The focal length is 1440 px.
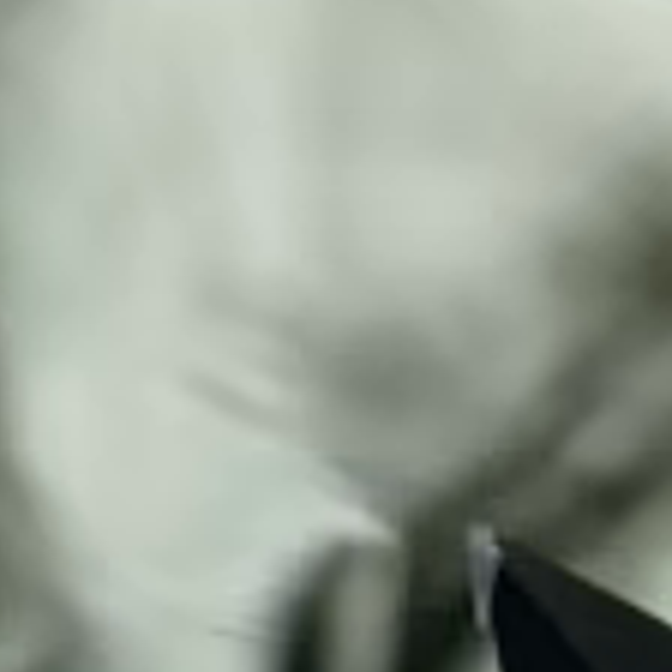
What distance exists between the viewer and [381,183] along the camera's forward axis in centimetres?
26.4

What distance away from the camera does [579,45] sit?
28.4cm

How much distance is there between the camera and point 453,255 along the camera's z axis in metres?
0.27

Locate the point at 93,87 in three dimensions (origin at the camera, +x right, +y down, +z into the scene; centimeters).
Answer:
(-3.9, -4.1, 23.3)

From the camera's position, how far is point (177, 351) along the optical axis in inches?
9.71

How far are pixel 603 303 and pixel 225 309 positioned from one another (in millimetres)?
83

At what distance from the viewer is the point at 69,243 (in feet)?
0.77

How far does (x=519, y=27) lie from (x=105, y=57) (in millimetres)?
84

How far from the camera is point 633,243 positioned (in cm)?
29.6

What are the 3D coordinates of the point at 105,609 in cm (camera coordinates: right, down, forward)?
(-4.0, 4.7, 24.5)

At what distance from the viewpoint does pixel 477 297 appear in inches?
10.95

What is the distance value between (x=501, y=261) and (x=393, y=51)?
0.05 metres

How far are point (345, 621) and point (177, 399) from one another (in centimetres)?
5.6

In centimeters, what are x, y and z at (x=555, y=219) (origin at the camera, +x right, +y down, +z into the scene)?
(4.2, -2.2, 28.6)

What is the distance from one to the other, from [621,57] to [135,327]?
11.3 cm

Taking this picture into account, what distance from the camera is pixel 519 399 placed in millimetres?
285

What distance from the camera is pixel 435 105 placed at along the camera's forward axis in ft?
0.88

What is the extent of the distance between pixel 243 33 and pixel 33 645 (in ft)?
0.36
